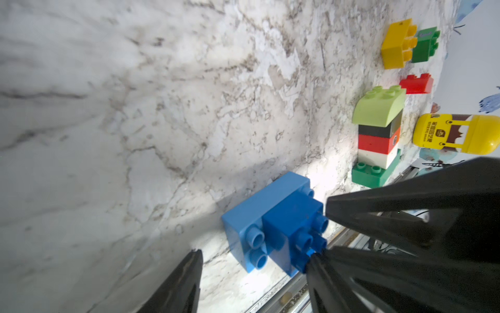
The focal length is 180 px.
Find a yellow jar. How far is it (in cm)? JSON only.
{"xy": [431, 134], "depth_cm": 37.9}
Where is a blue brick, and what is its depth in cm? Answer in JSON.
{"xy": [249, 238], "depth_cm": 9.3}
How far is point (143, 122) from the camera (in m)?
0.072
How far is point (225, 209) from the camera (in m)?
0.109
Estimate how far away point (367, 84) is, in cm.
19.7
